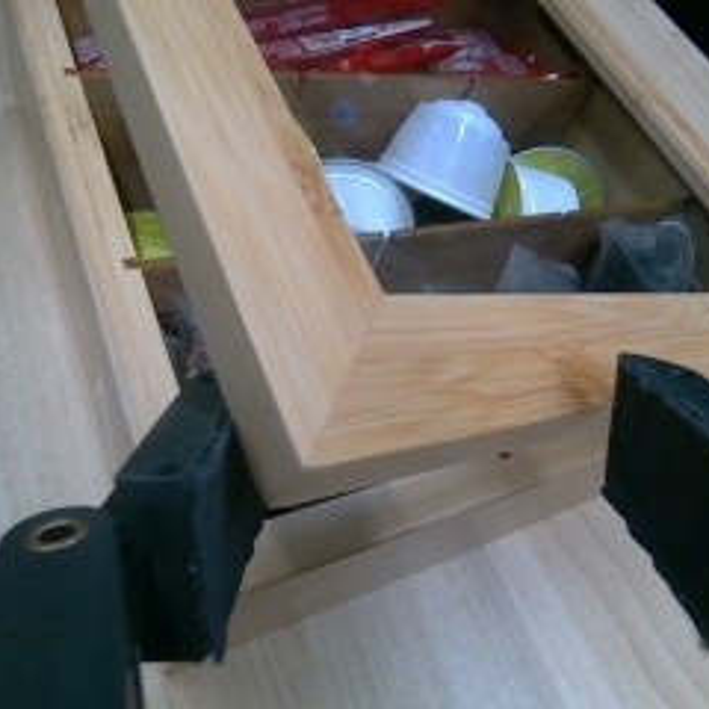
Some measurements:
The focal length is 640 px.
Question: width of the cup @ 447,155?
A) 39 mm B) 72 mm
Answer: A)

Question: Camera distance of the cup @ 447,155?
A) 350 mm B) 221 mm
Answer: B)

